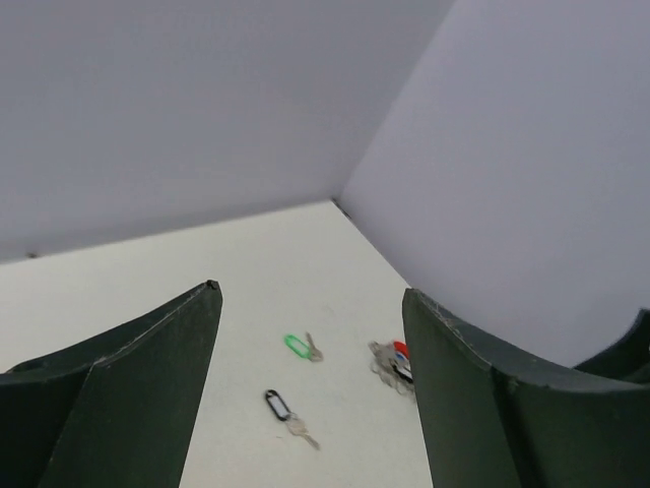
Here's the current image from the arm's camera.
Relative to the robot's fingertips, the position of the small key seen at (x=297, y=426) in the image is lower.
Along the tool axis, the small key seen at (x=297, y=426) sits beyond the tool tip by 7.2cm.
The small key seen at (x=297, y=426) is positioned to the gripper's left.
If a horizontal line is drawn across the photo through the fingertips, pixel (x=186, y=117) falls above it.
